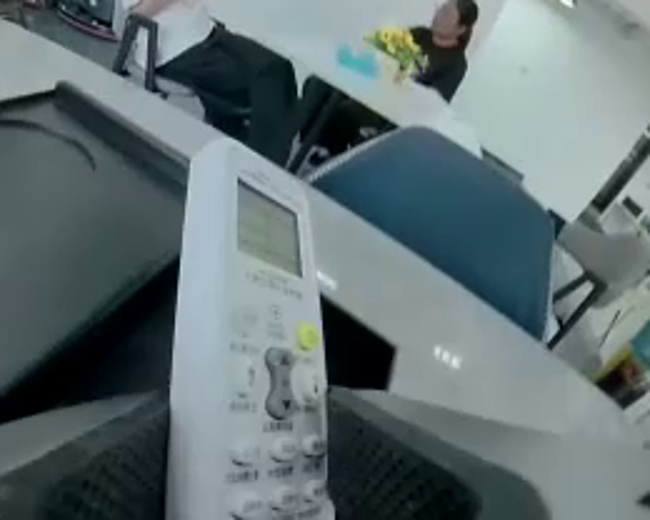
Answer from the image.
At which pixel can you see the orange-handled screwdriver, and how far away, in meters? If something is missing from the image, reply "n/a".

n/a

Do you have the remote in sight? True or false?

true

